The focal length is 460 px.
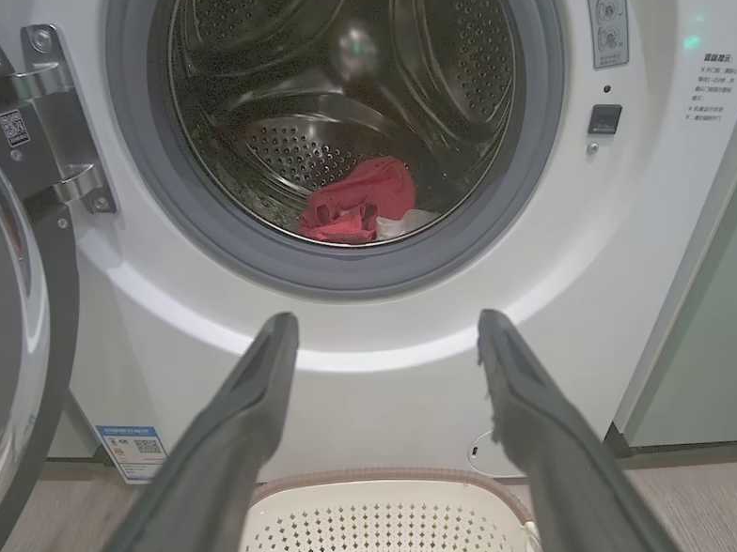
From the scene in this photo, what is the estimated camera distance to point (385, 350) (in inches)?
19.28

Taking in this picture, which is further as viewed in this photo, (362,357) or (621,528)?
(362,357)

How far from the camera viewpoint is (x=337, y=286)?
0.45 metres

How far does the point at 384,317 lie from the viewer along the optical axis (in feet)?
1.54

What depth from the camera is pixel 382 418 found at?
20.89 inches

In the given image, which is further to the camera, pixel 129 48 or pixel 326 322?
pixel 326 322

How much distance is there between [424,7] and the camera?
0.62 meters

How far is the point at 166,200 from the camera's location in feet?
1.30

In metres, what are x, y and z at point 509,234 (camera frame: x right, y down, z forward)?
(0.126, -0.038, 0.408)

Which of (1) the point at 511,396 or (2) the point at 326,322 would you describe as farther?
(2) the point at 326,322

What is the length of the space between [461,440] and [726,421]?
0.33 metres

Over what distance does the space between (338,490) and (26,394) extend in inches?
12.98

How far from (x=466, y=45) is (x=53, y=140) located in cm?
53.8

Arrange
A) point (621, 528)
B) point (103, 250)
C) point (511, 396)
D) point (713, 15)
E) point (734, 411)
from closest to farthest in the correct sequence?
point (621, 528) → point (511, 396) → point (713, 15) → point (103, 250) → point (734, 411)

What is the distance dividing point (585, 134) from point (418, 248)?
175 millimetres

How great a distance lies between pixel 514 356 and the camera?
3.61 inches

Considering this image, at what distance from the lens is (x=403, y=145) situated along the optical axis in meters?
0.73

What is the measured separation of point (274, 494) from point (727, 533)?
566 mm

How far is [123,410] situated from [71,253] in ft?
0.80

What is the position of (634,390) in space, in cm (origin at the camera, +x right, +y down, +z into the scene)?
(31.8, 13.8, 53.4)

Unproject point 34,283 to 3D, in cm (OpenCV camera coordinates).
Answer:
(-16.6, 0.3, 23.9)

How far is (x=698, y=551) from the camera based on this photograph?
534 mm

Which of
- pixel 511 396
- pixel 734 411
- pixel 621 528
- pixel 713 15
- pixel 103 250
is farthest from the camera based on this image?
pixel 734 411
